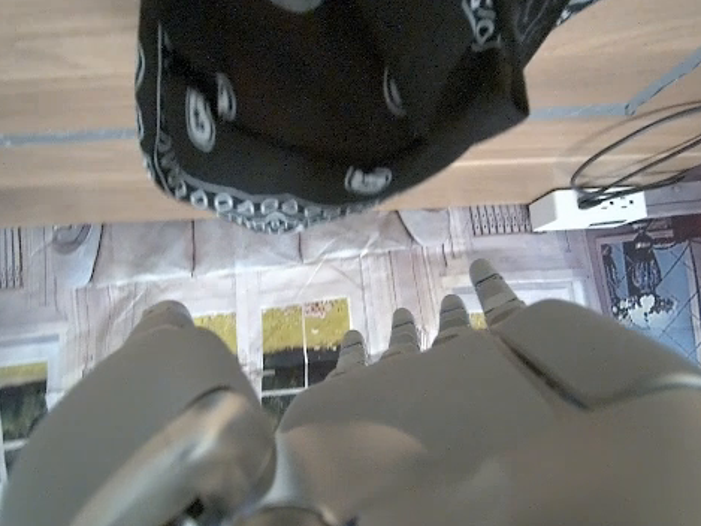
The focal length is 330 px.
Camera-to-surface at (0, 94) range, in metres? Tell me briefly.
The depth of the surface at (0, 94) is 0.251 m.
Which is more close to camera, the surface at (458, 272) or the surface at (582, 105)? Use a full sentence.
Between the surface at (458, 272) and the surface at (582, 105), the one that comes first in depth is the surface at (582, 105).
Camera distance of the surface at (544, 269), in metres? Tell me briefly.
The surface at (544, 269) is at a depth of 0.578 m.
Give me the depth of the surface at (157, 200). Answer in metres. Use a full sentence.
From the viewpoint of this photo, the surface at (157, 200) is 0.482 m away.
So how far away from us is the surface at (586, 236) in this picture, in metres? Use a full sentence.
The z-distance from the camera to the surface at (586, 236) is 0.599 m.
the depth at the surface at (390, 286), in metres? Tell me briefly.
The surface at (390, 286) is at a depth of 0.544 m.
